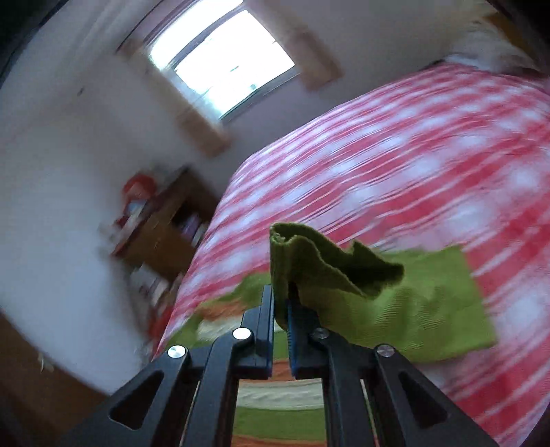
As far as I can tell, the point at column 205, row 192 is 2.20 m from the camera.
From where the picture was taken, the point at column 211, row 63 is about 1.47 m away.
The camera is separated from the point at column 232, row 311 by 0.41 m.
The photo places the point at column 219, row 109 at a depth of 1.82 m.
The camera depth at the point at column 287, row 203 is 0.59 m.
